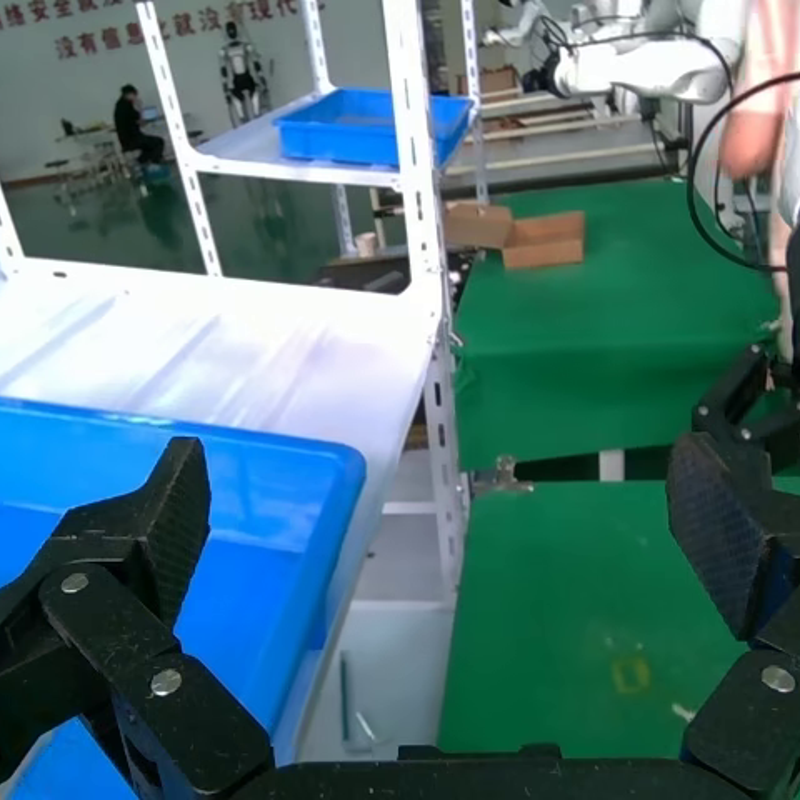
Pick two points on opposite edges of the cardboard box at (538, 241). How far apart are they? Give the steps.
True span ≈ 17.5 cm
Endpoints: (505, 245), (583, 236)
Span in pixels = √((583 − 505)² + (245 − 236)²) = 79 px
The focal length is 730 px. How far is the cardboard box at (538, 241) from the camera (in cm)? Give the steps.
Depth = focal length × true span ÷ span in pixels = 730 × 17.5 ÷ 79 = 161.7 cm
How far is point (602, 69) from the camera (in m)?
1.276
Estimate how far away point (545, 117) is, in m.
3.253
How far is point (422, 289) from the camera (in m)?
0.699
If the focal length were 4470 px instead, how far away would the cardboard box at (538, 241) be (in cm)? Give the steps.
Depth = focal length × true span ÷ span in pixels = 4470 × 17.5 ÷ 79 = 990.2 cm
